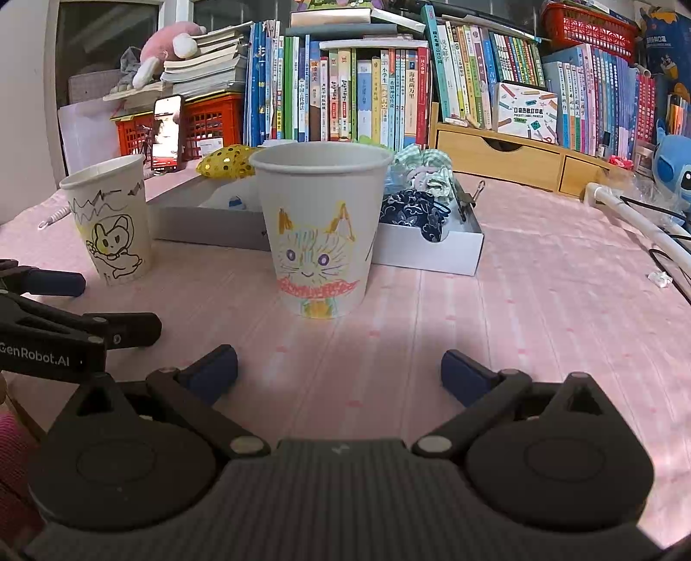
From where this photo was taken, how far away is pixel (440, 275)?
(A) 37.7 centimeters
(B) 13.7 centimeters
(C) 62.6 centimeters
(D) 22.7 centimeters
(D)
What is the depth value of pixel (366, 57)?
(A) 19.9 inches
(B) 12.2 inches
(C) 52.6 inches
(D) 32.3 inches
(A)
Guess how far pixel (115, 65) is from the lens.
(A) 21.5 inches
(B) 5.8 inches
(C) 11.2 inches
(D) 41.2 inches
(A)
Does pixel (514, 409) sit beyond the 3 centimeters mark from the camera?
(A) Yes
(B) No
(A)
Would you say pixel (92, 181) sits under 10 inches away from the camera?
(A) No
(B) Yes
(B)
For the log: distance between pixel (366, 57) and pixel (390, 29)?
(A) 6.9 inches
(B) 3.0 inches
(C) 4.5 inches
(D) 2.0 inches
(B)
